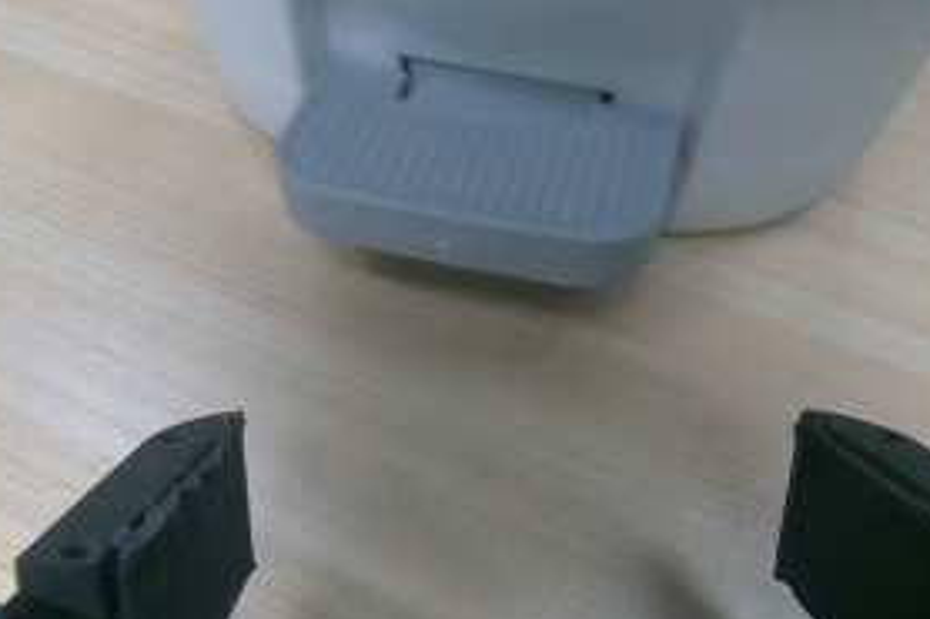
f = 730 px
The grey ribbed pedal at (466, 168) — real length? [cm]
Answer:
6.8cm
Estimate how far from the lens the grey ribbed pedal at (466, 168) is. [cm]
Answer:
12.5cm
